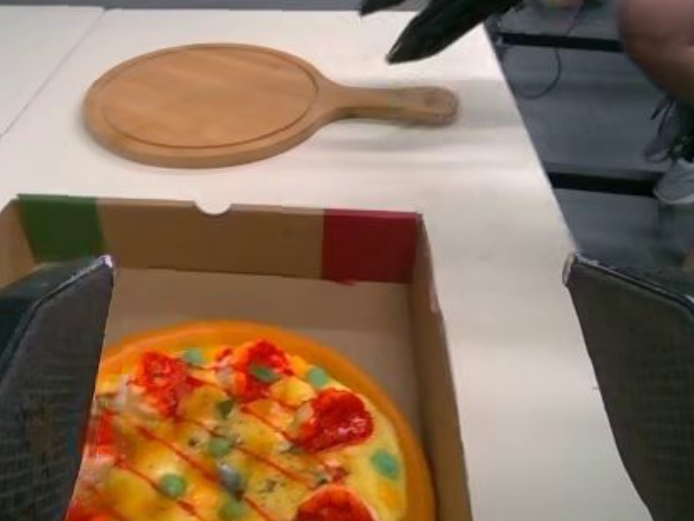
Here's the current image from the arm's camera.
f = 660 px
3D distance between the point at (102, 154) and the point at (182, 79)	10.9 centimeters
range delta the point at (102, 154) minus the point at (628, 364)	35.4 centimeters
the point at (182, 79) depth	51.5 centimeters
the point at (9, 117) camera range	47.6 centimeters
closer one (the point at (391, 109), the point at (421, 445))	the point at (421, 445)
